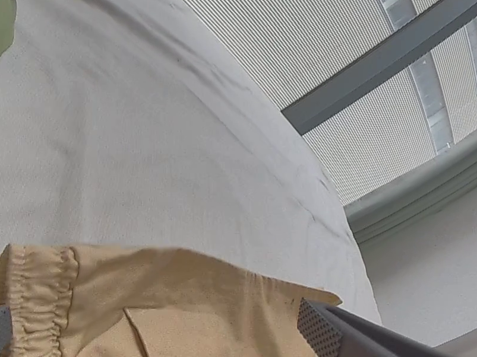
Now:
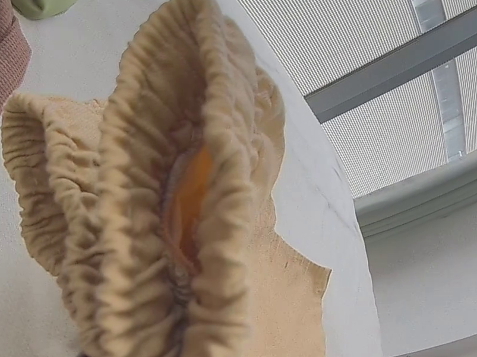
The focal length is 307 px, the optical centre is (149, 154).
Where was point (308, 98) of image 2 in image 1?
[287, 111]
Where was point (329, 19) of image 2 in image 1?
[298, 31]
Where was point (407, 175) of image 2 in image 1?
[395, 175]
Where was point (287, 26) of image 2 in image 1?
[256, 43]
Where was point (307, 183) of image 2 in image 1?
[286, 198]
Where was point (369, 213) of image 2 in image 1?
[362, 217]
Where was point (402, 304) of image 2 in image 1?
[407, 304]
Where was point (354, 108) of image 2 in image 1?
[333, 116]
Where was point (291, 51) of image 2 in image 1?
[264, 67]
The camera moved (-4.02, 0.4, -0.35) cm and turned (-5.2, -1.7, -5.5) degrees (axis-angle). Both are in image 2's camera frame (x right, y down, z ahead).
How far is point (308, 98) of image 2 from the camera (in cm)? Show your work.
In image 1: (287, 111)
Lens distortion: too large to triangulate
Depth by eye ≈ 139.6 cm
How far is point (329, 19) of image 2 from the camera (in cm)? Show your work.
In image 1: (298, 31)
Lens distortion: too large to triangulate
Depth by eye ≈ 112.7 cm
